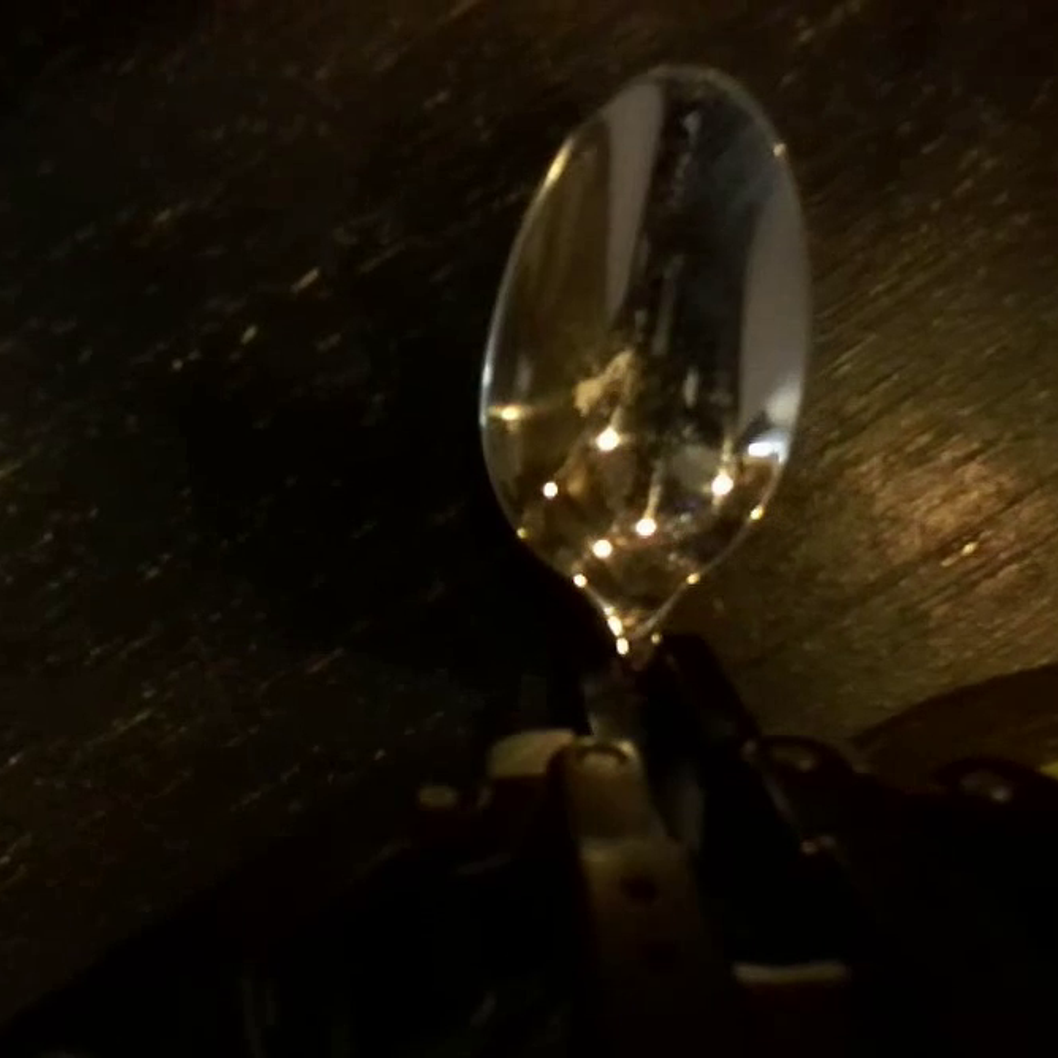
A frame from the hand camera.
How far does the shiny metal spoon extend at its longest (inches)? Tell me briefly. Somewhere around 2.7 inches.
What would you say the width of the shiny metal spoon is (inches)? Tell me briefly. Probably around 1.6 inches.
